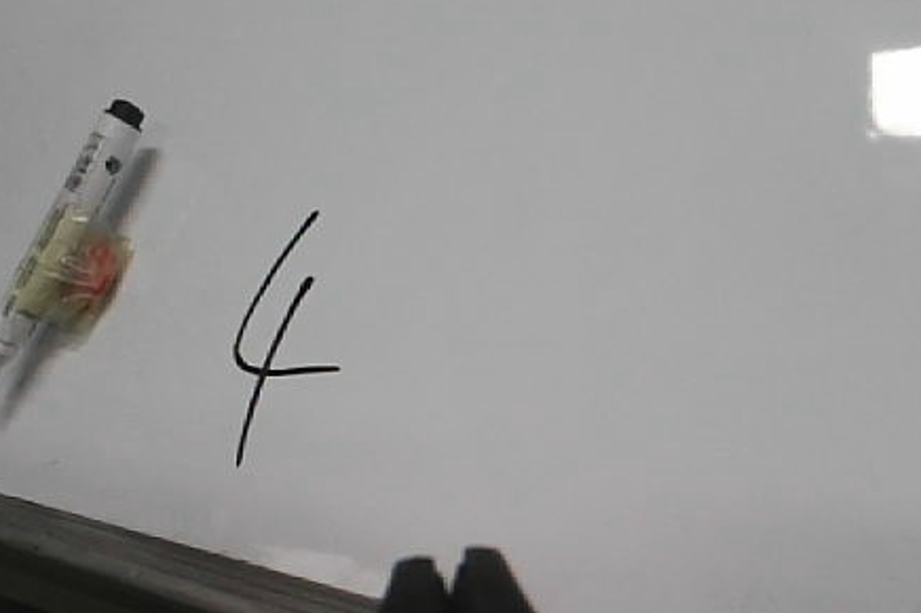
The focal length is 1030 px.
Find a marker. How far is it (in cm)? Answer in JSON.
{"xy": [32, 299], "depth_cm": 41.2}
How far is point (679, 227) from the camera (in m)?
0.309
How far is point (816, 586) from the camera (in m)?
0.261
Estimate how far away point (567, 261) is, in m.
0.326
